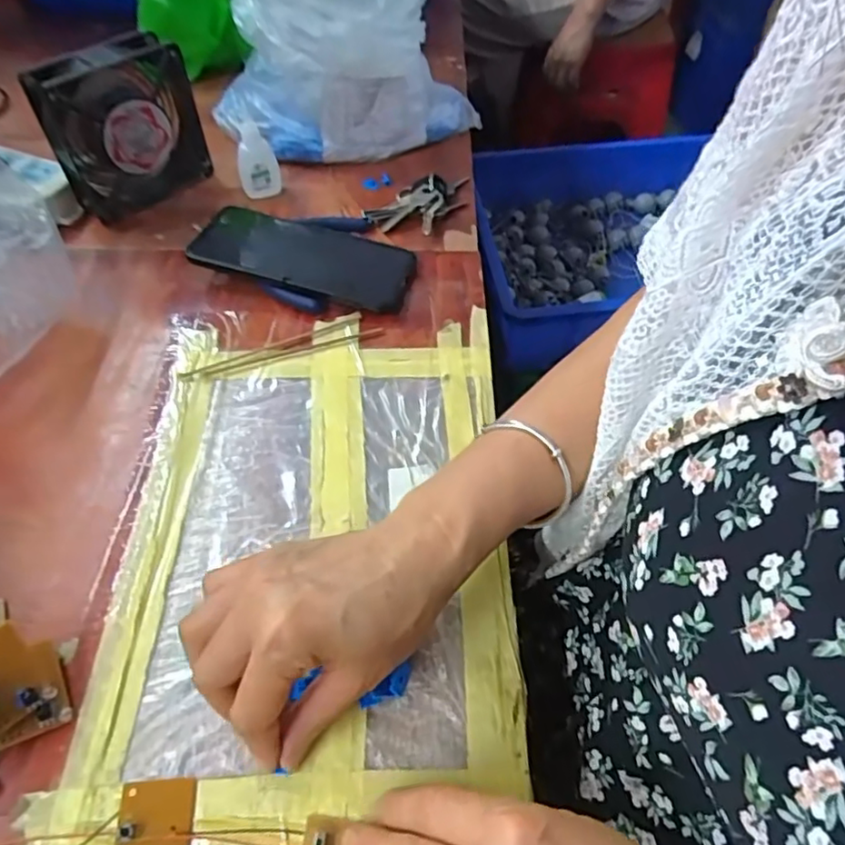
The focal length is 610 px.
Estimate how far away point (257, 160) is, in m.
0.549
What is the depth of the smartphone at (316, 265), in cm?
49.6
